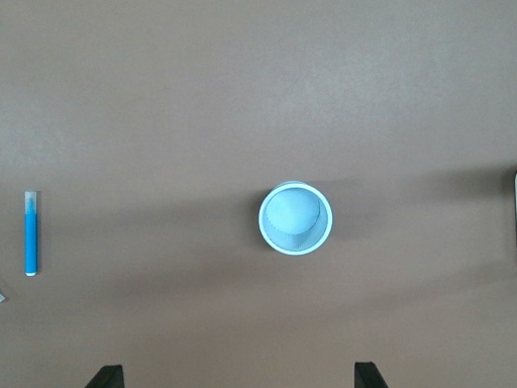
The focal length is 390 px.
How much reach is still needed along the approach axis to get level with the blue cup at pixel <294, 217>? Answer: roughly 0.415 metres
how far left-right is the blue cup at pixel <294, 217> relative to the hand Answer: 0.056 metres to the right
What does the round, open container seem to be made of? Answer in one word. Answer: Plastic
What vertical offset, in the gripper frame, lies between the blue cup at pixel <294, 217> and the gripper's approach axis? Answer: 0.027 metres up
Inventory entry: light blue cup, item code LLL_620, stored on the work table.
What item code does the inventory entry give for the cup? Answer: The item code given for the cup is LLL_620.
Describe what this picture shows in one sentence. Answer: A light blue cup and a blue marker-like stick lie apart on a plain greyish-brown surface, with two dark gripper tips at the bottom edge.
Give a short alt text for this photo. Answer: Light blue cup on a plain surface
